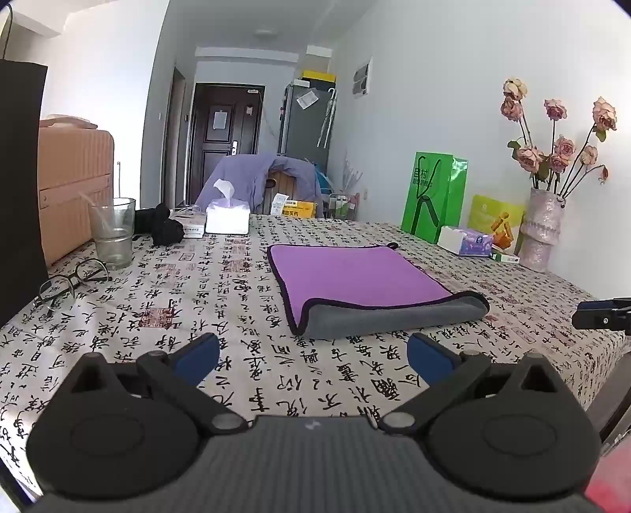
**Point (427, 184) or the tissue box at (228, 215): which one is nearer the camera?**
tissue box at (228, 215)

**Locate the purple towel and estimate the distance from the camera (mm).**
(355, 276), 501 millimeters

**Between point (469, 336) and point (133, 326), how far is it, in mm? Roughly is fine. Just the number.**
420

**Between point (68, 202) and point (431, 47), how far is it, in mm? Roughly is fine. Just the number.**
1827

**Find the tablecloth. Give the pixel, then the depth in mm.**
(197, 316), 325 millimeters

**I need to know: is the green bag at (434, 197) over 2000 millimeters from the camera? Yes or no?**
no

